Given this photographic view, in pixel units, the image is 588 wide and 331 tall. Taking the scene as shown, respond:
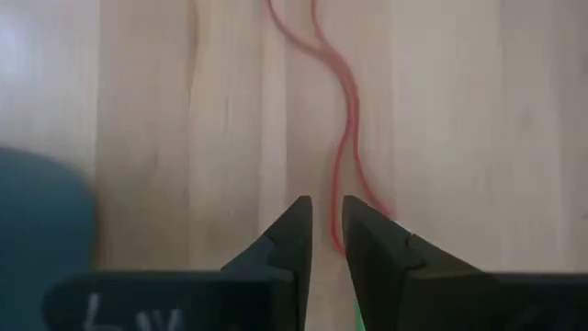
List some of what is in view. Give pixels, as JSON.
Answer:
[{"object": "thin red rubber band", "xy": [342, 146]}]

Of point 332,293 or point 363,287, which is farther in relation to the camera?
point 332,293

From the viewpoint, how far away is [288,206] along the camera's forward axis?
0.432ft

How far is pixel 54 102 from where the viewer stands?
0.15 meters

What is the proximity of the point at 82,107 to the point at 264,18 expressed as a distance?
3.90 inches

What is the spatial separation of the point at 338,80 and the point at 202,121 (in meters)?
0.07

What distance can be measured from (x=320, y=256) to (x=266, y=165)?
4.6 centimetres

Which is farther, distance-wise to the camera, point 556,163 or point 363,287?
point 556,163

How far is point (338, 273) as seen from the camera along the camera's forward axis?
0.419 ft

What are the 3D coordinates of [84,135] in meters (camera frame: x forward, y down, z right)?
(0.144, -0.015, -0.102)

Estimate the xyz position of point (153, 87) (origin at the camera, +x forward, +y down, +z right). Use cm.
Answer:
(14.2, -3.7, -6.7)

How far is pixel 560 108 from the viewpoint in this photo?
0.12m

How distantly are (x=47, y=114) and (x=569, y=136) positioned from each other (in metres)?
0.24

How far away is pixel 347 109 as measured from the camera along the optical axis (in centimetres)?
13.1

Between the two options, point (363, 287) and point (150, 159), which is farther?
point (150, 159)

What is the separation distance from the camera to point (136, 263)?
0.14m

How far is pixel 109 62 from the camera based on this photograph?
0.477 feet

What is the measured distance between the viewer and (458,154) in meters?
0.12
